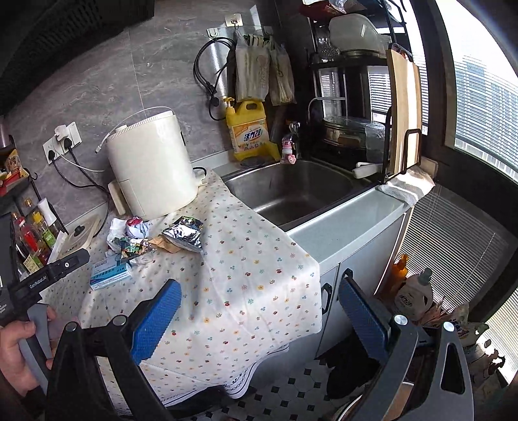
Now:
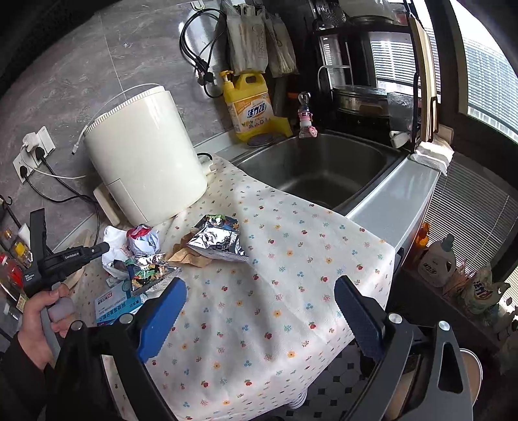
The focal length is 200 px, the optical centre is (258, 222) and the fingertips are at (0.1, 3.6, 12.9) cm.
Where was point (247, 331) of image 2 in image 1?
[185, 298]
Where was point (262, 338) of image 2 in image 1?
[191, 304]
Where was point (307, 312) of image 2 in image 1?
[226, 294]
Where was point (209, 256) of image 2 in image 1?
[176, 244]
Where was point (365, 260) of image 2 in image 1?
[286, 267]
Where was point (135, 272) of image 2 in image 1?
[125, 246]
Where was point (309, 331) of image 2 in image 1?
[223, 307]
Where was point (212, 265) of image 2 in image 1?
[179, 252]
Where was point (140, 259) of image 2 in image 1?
[131, 240]
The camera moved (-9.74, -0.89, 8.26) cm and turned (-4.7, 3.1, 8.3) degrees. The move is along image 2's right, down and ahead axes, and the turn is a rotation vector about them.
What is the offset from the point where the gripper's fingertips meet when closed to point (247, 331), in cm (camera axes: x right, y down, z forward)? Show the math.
In image 1: (185, 298)
Lens distortion: too large to triangulate
Depth by eye ≈ 19.1 cm
Right of the camera ≈ -1.2 cm
Down from the camera ≈ 11.7 cm
Offset = (right, down, depth) − fingertips = (-1.2, 11.7, 19.1) − (0.1, 3.6, 12.9) = (-1.3, 8.1, 6.2) cm
If I closed now, would that point be between the fingertips? no
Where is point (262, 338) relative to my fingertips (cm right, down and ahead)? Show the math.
In image 1: (191, 304)
Lens distortion: too large to triangulate
Depth by eye ≈ 18.0 cm
Right of the camera ≈ 0.3 cm
Down from the camera ≈ 12.0 cm
Offset = (right, down, depth) − fingertips = (0.3, 12.0, 18.0) − (0.1, 3.6, 12.9) = (0.2, 8.4, 5.1) cm
If I closed now, would that point be between the fingertips? no
